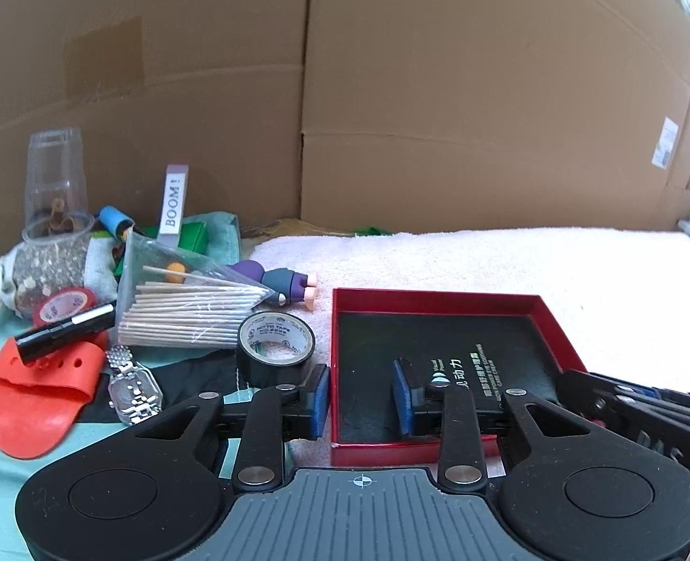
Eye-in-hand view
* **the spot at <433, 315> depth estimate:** 171 millimeters
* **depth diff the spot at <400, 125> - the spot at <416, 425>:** 177 millimeters
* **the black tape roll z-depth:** 161 millimeters
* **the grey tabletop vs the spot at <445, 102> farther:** not visible
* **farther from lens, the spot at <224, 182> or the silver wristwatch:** the spot at <224, 182>
